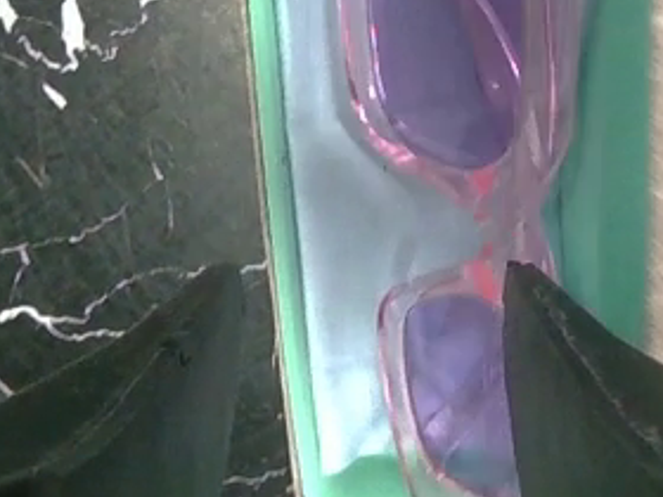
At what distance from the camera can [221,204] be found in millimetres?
206

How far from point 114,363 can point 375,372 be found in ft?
0.377

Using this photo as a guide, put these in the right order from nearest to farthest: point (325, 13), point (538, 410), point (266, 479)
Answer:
1. point (538, 410)
2. point (325, 13)
3. point (266, 479)

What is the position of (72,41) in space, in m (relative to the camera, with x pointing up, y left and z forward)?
(0.043, 0.054, 0.194)

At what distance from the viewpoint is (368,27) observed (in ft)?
0.560

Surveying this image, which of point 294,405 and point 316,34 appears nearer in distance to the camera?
point 316,34

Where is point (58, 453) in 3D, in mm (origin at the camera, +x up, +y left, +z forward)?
(-16, 22, 77)

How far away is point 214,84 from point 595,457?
12.9cm

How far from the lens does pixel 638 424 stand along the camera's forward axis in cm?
8.4

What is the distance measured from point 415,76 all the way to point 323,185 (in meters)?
0.031

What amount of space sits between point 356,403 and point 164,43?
0.295 ft

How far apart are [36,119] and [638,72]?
0.468 ft

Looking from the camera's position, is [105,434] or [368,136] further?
[368,136]

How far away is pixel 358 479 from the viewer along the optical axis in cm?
21.7

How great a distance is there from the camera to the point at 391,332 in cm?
20.7

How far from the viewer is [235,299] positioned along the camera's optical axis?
0.458 feet

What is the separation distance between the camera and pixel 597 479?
8.5 centimetres

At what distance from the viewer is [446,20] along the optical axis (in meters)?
0.164

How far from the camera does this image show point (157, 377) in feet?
0.322

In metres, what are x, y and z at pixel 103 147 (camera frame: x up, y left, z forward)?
(0.022, 0.050, 0.204)

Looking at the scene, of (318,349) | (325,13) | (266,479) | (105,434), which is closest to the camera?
(105,434)

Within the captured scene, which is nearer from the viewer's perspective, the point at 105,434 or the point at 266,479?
the point at 105,434

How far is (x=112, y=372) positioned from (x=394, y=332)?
0.372 ft
